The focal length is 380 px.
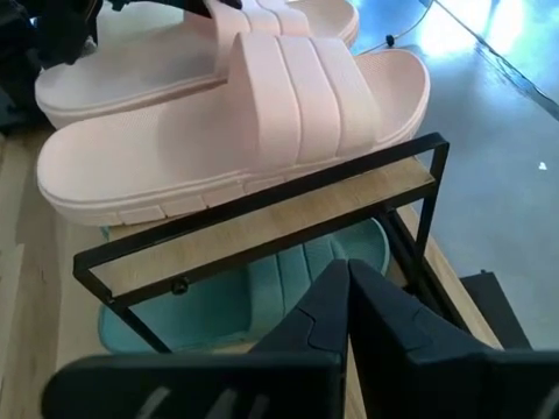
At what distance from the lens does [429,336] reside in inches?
2.41

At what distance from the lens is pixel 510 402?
0.111 ft

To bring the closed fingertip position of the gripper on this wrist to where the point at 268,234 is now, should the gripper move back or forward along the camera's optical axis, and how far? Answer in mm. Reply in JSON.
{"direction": "forward", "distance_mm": 104}

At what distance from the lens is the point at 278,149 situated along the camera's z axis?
0.660ft

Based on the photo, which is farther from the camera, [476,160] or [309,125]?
[476,160]

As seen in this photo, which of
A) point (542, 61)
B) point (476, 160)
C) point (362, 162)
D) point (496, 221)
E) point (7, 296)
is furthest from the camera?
point (542, 61)

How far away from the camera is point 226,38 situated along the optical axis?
0.25m

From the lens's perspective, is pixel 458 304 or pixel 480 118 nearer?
pixel 458 304

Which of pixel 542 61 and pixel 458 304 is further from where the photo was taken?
pixel 542 61

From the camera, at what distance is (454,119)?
1.67 metres

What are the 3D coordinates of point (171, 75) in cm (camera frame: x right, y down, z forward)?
(-7.7, -9.7, 28.1)

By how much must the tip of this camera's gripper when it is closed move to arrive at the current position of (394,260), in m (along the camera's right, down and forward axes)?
(0.089, 0.030, 0.247)

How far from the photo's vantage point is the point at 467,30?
2093 mm

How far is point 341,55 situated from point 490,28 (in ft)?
7.90

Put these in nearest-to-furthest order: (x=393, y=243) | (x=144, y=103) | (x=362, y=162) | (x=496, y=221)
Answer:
(x=362, y=162) < (x=144, y=103) < (x=393, y=243) < (x=496, y=221)

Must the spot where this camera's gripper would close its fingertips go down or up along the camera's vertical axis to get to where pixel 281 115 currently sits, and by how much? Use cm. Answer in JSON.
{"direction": "up", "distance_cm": 6.7}

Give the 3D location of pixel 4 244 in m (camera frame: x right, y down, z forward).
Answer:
(-0.297, 0.039, 0.437)

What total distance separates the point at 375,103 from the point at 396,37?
222.5 centimetres

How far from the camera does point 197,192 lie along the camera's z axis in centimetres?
21.1

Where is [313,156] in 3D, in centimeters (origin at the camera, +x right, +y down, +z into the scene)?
(1.9, -2.9, 20.5)

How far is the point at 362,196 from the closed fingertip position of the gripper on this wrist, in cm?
11.3

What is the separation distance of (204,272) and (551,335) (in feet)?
4.07

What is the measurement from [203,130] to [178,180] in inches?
1.58

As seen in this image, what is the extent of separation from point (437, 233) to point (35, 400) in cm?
126.5

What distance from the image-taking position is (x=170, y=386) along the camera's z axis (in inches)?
1.43

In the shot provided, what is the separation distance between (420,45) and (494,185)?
3.461 feet

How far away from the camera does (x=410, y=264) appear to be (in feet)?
1.09
